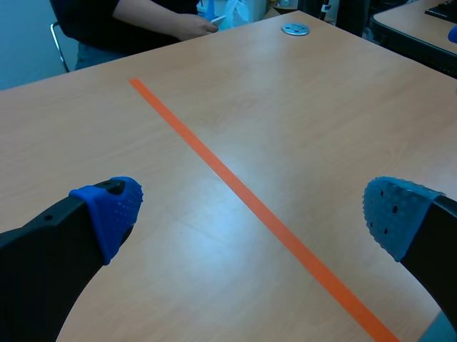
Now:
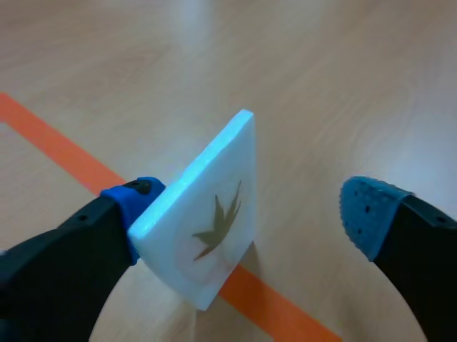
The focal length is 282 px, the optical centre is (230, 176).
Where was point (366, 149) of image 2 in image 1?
[344, 176]
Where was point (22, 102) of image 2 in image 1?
[178, 115]
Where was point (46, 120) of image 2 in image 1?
[190, 127]
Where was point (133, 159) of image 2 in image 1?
[230, 156]
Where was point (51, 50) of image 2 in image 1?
[191, 88]
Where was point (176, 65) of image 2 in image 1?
[257, 111]
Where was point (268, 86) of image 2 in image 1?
[303, 133]
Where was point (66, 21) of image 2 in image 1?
[199, 71]
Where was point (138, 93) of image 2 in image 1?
[235, 123]
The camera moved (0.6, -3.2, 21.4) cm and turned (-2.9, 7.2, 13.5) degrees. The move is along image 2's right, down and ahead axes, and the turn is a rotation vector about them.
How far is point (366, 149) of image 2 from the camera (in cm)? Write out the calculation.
Match in image 1: (344, 176)
Lens distortion: small
Without the rotation = (344, 176) rotated by (2.9, -7.2, -13.5) degrees = (301, 141)
Parallax in x = 301 - 366 = -65 px
Pixels from centre = 301 - 230 = 71 px
Depth = (focal length * move right - pixels from centre * move ahead) / parallax = (282 * 0.6 - 71 * 21.4) / (-65) = (169.2 - 1519.4) / (-65) = -1350.2 / (-65) = 20.8 cm
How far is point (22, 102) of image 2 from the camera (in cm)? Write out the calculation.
Match in image 1: (178, 115)
Lens distortion: small
Without the rotation = (178, 115) rotated by (2.9, -7.2, -13.5) degrees = (124, 116)
Parallax in x = 124 - 22 = 102 px
Pixels from centre = 124 - 230 = -106 px
Depth = (focal length * move right - pixels from centre * move ahead) / parallax = (282 * 0.6 - (-106) * 21.4) / 102 = (169.2 - (-2268.4)) / 102 = 2437.6 / 102 = 23.9 cm
